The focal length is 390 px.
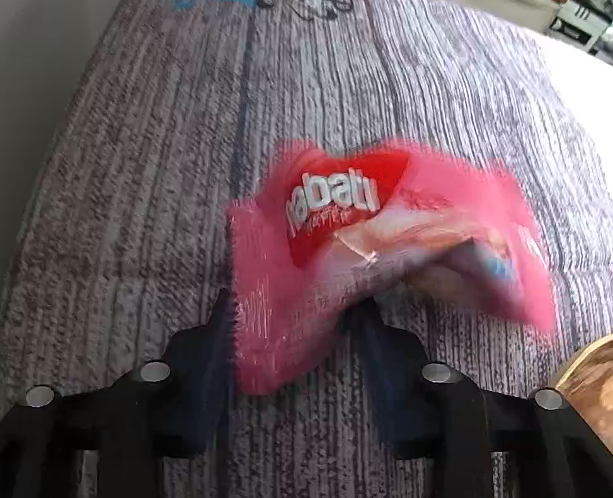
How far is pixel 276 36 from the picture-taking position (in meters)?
0.195

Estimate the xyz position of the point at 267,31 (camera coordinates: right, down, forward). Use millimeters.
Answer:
(-22, -123, 195)

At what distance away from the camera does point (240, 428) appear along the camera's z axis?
4.73 inches

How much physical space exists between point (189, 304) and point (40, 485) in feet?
0.296

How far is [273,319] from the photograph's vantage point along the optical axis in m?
0.104

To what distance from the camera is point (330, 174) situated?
112 mm

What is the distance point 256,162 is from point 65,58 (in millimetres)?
272

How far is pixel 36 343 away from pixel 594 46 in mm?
1818

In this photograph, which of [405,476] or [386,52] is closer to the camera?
[405,476]

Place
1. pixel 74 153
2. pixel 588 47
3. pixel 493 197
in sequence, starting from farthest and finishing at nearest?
pixel 588 47 → pixel 74 153 → pixel 493 197

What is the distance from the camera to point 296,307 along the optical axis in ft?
0.329

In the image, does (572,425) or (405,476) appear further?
(405,476)

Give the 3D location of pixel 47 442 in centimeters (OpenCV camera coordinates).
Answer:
(-4.7, 3.8, 5.3)

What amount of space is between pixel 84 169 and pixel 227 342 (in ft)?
0.339

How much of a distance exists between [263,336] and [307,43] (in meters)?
0.168

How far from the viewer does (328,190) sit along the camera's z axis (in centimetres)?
10.8

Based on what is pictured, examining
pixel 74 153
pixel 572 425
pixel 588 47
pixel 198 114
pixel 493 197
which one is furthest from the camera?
pixel 588 47

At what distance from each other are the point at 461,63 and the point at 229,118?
0.161m

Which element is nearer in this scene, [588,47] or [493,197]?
[493,197]

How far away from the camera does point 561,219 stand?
18.5cm

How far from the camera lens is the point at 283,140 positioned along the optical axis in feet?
0.547

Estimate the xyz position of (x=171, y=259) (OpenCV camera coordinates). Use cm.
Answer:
(-4.9, 0.5, 13.7)

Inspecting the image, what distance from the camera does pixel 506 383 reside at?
0.143 m
